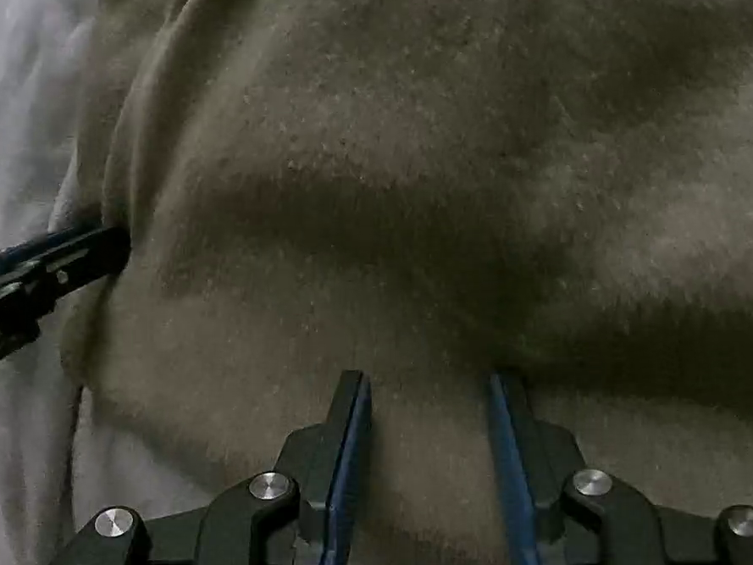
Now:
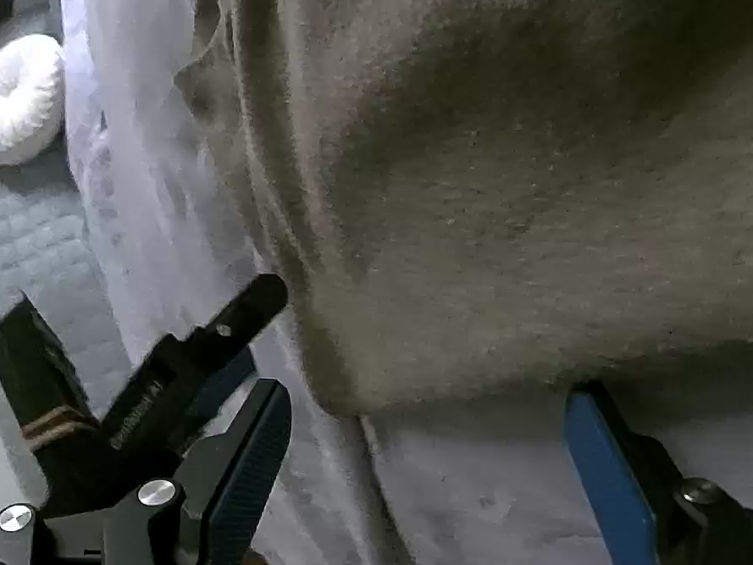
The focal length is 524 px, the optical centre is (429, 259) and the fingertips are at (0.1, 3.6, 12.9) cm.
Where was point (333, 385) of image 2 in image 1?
[81, 356]
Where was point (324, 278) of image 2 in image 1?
[136, 265]
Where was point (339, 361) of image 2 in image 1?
[101, 341]
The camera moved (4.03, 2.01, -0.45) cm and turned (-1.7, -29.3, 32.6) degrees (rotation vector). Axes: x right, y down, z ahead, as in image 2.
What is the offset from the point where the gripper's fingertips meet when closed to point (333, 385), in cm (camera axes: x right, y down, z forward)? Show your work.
Match in image 1: (81, 356)
Lens distortion: too large to triangulate
Depth by eye ≈ 22.0 cm
Right of the camera ≈ -4.2 cm
Down from the camera ≈ 5.5 cm
Offset = (right, down, depth) - fingertips = (-4.2, 5.5, 22.0) - (0.1, 3.6, 12.9) = (-4.3, 1.9, 9.1) cm
Between the fingers? no
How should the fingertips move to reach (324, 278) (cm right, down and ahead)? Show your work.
Match in image 1: (136, 265)
Lens distortion: too large to triangulate
Depth by eye ≈ 20.7 cm
Right of the camera = (x - centre x) · depth / focal length = (324 - 429) · 20.7 / 524 = -4.1 cm
Down from the camera = (y - centre y) · depth / focal length = (278 - 259) · 20.7 / 524 = 0.8 cm
Offset = (right, down, depth) - fingertips = (-4.1, 0.8, 20.7) - (0.1, 3.6, 12.9) = (-4.2, -2.8, 7.8) cm
Between the fingers? no
